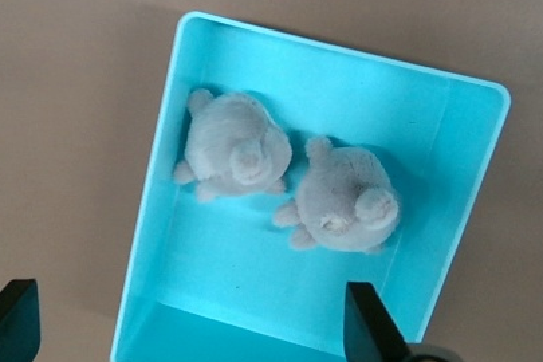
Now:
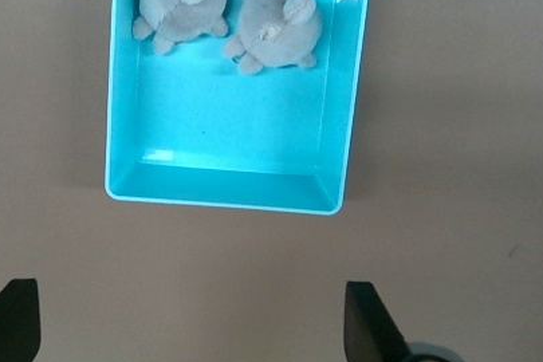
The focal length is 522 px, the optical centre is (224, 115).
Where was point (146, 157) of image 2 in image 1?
[168, 299]
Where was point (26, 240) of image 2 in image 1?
hidden
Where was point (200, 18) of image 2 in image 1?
[253, 188]
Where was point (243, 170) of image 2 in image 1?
[275, 336]
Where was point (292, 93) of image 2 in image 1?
[349, 266]
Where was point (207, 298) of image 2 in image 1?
out of view
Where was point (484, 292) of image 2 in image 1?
out of view
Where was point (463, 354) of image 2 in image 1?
out of view
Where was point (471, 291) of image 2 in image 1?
out of view
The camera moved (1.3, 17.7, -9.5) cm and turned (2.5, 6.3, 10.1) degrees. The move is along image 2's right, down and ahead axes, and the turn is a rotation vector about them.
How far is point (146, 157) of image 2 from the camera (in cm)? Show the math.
Same point in image 1: (168, 299)
Lens distortion: small
Without the rotation = (168, 299) rotated by (-2.5, -6.3, -10.1) degrees = (144, 340)
Shift in y = 340 − 157 = 183 px
Pixels from centre = 340 − 115 = 225 px
Depth = (focal length × move down − pixels from centre × move ahead) ÷ shift = (522 × 17.7 − 225 × (-9.5)) ÷ 183 = (9239.4 − (-2137.5)) ÷ 183 = 11376.9 ÷ 183 = 62.2 cm
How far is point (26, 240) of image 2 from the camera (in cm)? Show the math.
Same point in image 1: hidden, so can't triangulate
Depth by eye ≈ 64.2 cm
